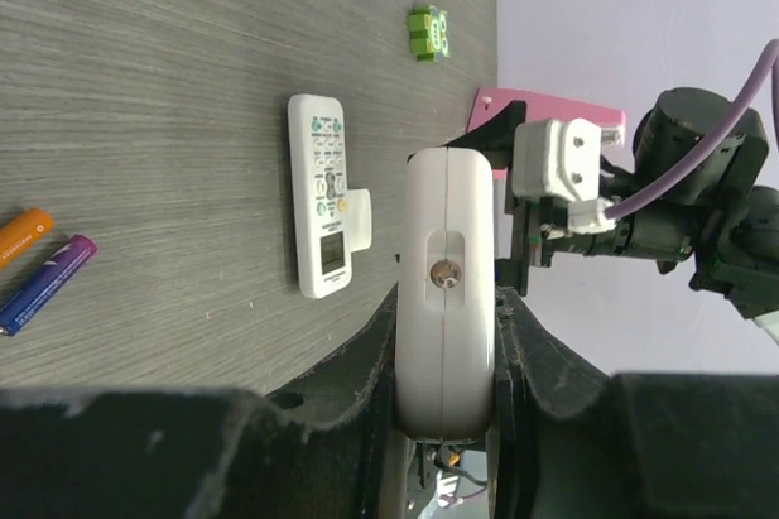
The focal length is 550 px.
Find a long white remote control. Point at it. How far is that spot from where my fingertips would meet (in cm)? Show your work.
Where the fingertips would meet: at (454, 288), depth ~ 14.9 cm
Long white remote control: at (315, 111), depth ~ 34.7 cm
Forward = object depth - fingertip depth = 34.7 - 14.9 = 19.8 cm
Right of the fingertips ~ -9.3 cm
Down from the fingertips ~ -8.8 cm
Straight-line distance = sqrt(forward**2 + right**2 + down**2) = sqrt(19.8**2 + (-9.3)**2 + (-8.8)**2) = 23.6 cm
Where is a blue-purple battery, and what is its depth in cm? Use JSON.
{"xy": [6, 321], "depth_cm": 19.0}
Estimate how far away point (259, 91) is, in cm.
32.8
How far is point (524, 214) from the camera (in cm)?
33.2
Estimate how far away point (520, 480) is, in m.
0.07
